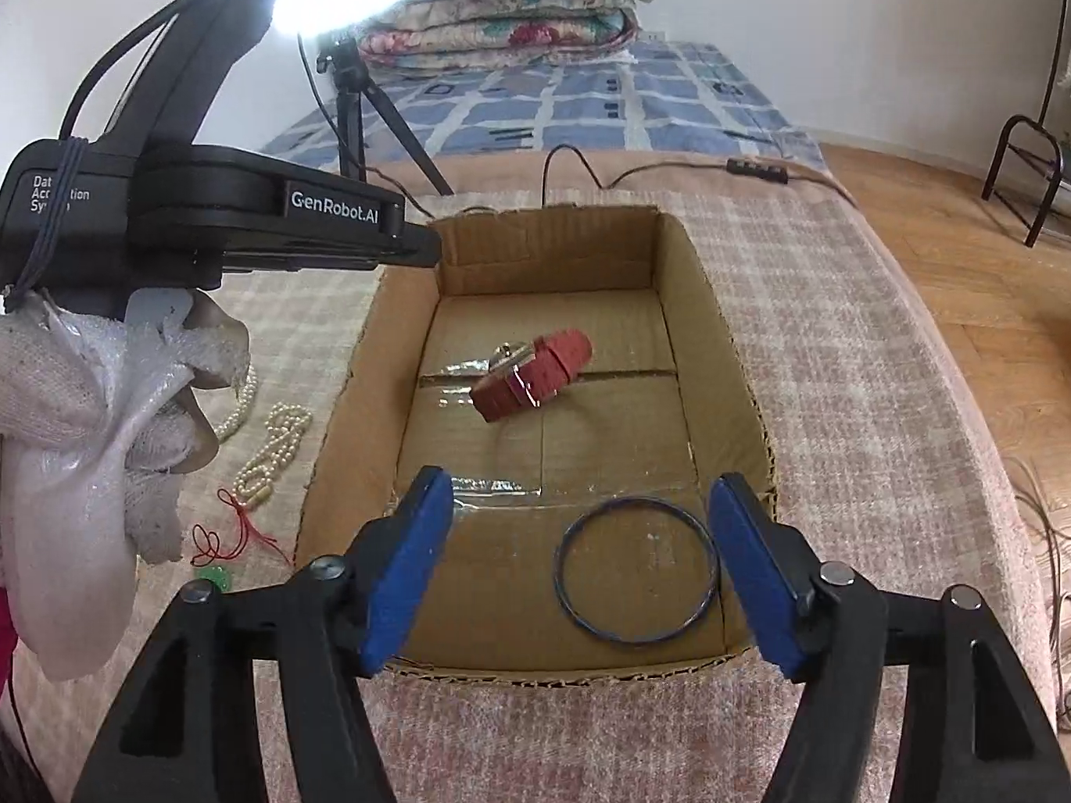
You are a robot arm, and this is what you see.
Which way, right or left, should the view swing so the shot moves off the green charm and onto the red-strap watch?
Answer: right
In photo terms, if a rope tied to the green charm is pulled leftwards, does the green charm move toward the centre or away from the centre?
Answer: away from the centre
